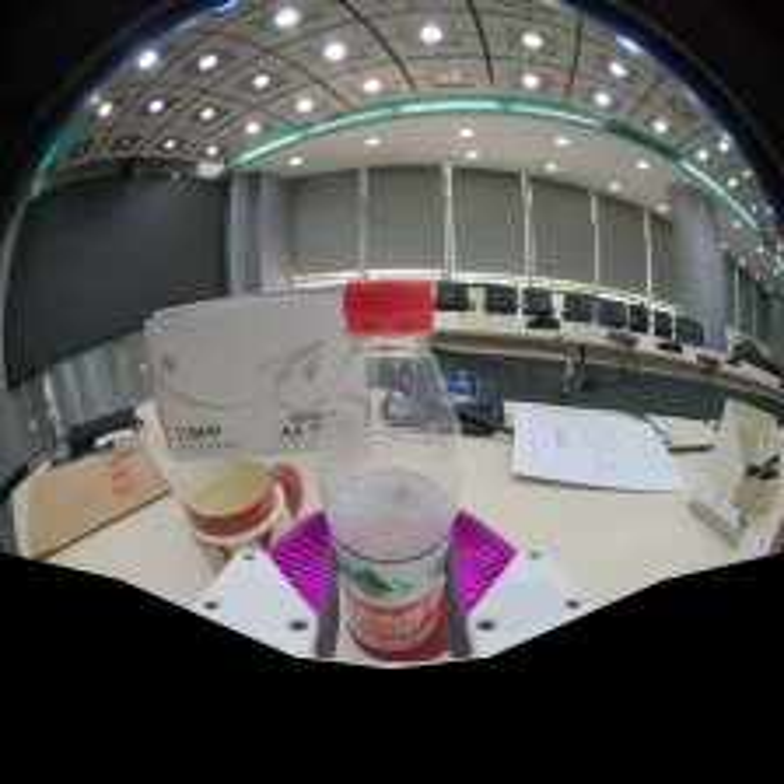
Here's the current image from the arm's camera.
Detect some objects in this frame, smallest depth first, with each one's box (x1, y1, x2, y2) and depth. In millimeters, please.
red and white mug: [182, 458, 304, 570]; 191 mm
white paper box: [144, 290, 357, 462]; 360 mm
white paper sheet: [511, 402, 682, 494]; 408 mm
black desk phone: [382, 371, 504, 438]; 522 mm
black office chair: [598, 301, 626, 329]; 4072 mm
black office chair: [564, 294, 592, 322]; 4138 mm
black office chair: [630, 304, 651, 332]; 4152 mm
black office chair: [483, 284, 518, 315]; 4378 mm
black office chair: [522, 287, 560, 329]; 4436 mm
black office chair: [434, 284, 469, 312]; 4499 mm

